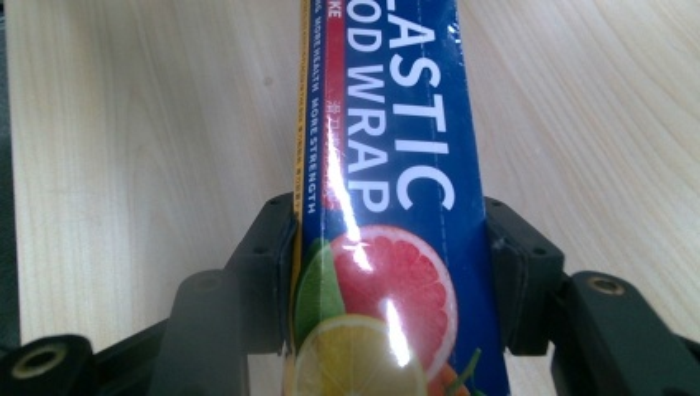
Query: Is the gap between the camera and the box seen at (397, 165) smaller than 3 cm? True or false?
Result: false
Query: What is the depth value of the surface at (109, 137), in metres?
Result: 0.205 m
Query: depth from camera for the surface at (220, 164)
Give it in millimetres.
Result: 199 mm
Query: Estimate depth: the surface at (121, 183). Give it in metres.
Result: 0.196 m
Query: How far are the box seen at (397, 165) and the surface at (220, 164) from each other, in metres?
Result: 0.149 m
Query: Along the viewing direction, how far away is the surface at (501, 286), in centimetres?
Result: 7.1 cm
